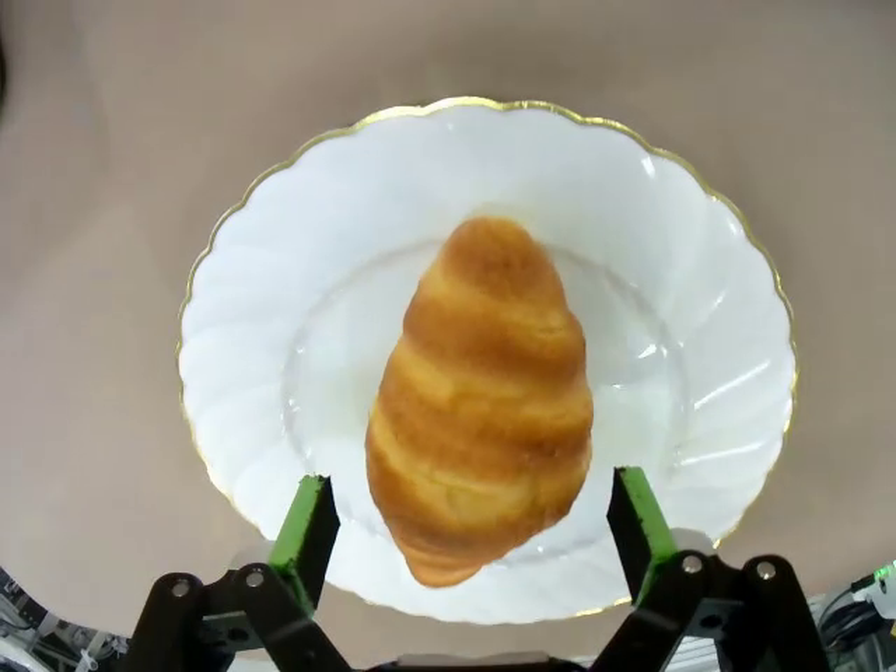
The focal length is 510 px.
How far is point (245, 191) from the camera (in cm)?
14.6
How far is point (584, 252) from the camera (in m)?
0.133
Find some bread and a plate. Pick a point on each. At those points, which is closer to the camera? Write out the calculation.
Bread: pixel (479, 396), depth: about 12.2 cm
Plate: pixel (254, 322), depth: about 15.6 cm
Compare the depths: 12.2 < 15.6
Closer: bread
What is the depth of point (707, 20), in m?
0.106
